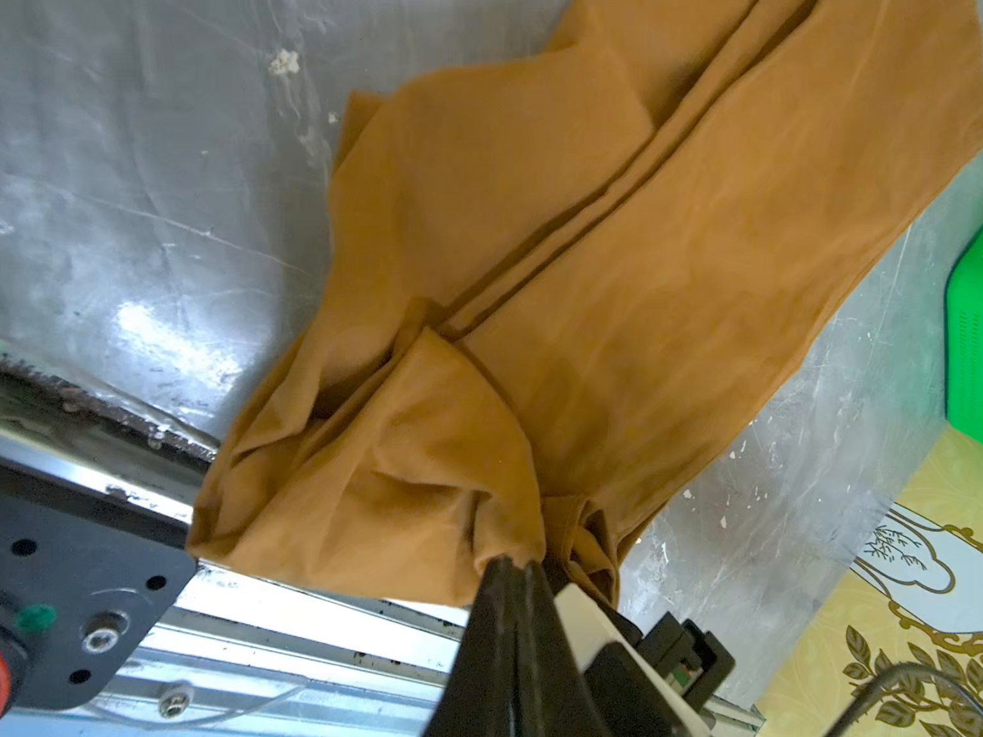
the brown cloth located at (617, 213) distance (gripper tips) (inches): 6.0
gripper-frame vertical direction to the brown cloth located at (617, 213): up
